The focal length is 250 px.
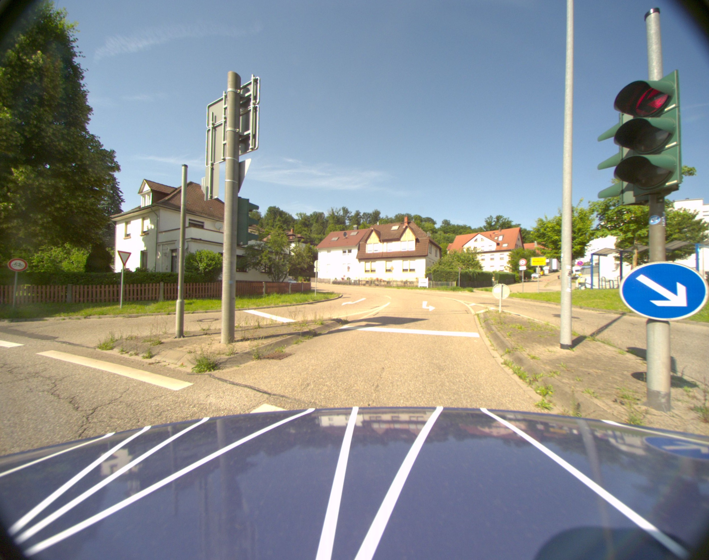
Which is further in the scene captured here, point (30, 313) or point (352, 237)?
point (352, 237)

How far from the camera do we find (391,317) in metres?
11.3

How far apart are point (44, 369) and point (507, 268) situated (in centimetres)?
6871

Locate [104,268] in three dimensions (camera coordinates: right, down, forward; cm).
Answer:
(-1630, -90, 1611)

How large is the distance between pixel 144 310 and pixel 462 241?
75.0 meters

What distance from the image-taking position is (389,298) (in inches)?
824

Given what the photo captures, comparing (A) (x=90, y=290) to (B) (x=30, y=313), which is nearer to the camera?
(B) (x=30, y=313)

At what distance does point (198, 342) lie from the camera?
6391 mm

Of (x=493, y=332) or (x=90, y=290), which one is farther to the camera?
(x=90, y=290)

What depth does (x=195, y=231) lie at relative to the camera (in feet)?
60.8

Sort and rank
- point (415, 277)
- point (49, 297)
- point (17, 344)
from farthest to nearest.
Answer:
point (415, 277) → point (49, 297) → point (17, 344)

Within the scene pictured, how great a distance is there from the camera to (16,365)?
5.13 meters

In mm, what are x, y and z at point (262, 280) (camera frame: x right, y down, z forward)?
(-8966, -255, 23983)

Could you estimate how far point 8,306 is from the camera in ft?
38.6

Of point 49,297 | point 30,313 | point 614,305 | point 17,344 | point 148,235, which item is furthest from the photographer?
point 148,235

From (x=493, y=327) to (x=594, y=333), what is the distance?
3.27 meters

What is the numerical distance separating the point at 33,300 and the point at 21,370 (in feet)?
37.8

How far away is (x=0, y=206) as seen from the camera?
10.3 metres

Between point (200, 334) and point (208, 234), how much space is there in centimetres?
1422

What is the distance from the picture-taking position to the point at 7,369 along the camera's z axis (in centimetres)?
499

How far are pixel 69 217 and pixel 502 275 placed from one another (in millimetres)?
55838

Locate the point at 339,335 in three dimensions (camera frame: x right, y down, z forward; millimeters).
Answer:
(-511, 1604, 7534)

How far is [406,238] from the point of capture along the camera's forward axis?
38847 millimetres
